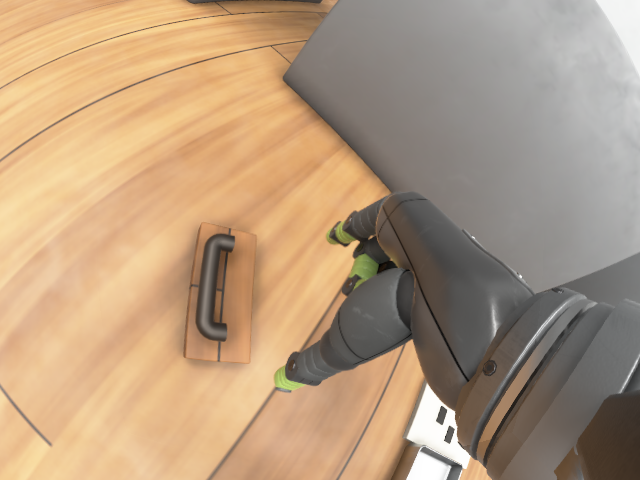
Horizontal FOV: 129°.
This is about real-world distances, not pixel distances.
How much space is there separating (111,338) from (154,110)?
269 mm

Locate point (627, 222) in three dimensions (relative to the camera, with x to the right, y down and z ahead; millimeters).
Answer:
(486, -28, 259)

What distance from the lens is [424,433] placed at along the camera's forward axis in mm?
321

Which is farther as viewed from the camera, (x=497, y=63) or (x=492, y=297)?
(x=497, y=63)

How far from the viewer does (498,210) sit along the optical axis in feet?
1.29

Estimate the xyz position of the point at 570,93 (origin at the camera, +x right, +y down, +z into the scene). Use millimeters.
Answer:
(323, -189, 230)

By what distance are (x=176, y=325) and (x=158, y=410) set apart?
82mm

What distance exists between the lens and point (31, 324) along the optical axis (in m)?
0.15

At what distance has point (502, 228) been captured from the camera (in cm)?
40.8

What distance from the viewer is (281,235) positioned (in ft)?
1.08

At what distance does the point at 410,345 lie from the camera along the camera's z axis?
38.0cm

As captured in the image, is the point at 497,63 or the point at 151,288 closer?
the point at 151,288

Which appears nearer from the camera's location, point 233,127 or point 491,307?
point 491,307

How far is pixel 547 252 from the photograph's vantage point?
380mm

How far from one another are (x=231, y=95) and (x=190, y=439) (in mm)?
430

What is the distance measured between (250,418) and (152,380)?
3.90 inches

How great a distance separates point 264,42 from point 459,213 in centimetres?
49.5

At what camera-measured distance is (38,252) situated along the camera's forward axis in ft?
0.56

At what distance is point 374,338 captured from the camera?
0.327 feet

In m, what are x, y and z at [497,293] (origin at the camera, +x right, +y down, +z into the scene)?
(0.049, 0.015, 0.068)

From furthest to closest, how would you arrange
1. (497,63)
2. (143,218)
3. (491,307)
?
(497,63) → (143,218) → (491,307)

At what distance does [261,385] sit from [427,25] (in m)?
0.47

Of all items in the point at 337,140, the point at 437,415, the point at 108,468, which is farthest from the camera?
the point at 337,140
